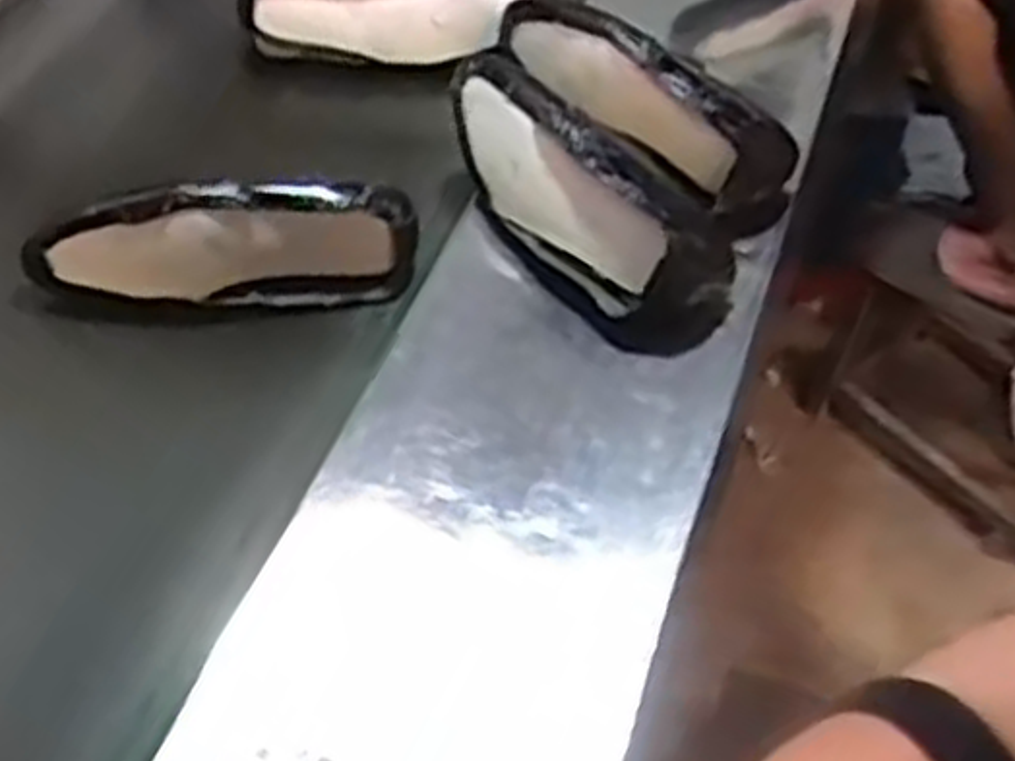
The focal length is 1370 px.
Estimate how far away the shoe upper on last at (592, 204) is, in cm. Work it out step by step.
Opposite edges: (450, 90), (723, 323)
Real size ≈ 27.0 cm
Size in the image = √((723 - 450)² + (323 - 90)²) = 359 px
Depth = focal length · real size / size in the image = 1370 · 27.0 / 359 = 103.0 cm
